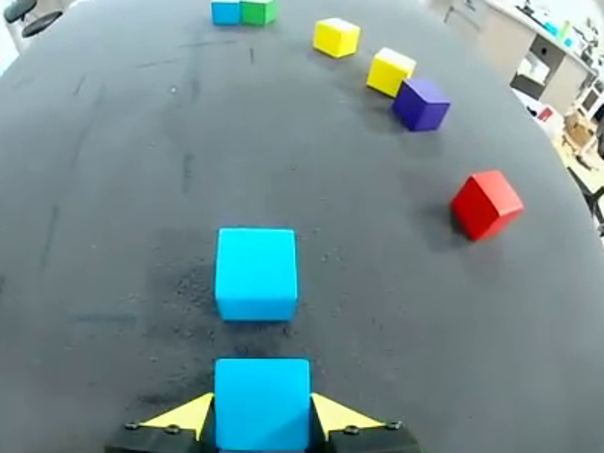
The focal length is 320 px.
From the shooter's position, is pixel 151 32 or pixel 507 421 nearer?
pixel 507 421

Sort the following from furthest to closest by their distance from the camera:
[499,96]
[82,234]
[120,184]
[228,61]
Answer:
[499,96], [228,61], [120,184], [82,234]

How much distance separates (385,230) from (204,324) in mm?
107

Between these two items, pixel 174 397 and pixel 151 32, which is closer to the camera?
pixel 174 397

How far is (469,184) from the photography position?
0.174 m

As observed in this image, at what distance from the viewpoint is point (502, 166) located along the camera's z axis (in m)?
0.234

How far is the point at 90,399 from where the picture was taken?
103 mm

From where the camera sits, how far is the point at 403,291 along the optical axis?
15.5 centimetres

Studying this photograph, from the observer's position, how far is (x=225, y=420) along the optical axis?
8.3cm

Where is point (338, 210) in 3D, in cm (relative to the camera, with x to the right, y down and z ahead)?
(2.0, -0.9, 17.6)

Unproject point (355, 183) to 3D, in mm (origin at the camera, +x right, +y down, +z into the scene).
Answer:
(32, -26, 189)

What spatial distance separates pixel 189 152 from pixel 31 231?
0.366ft

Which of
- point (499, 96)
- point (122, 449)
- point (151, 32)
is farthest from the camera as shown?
point (499, 96)

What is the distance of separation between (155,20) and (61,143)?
0.801ft

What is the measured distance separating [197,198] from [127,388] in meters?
0.104

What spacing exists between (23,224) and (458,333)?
26.1 cm

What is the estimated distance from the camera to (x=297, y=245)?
0.524ft

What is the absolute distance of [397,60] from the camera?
0.235 meters

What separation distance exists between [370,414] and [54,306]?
0.533 feet

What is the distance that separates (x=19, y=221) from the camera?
145 mm

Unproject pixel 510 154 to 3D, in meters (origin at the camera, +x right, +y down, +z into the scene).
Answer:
(0.194, -0.074, 0.248)

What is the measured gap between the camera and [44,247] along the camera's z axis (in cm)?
13.8
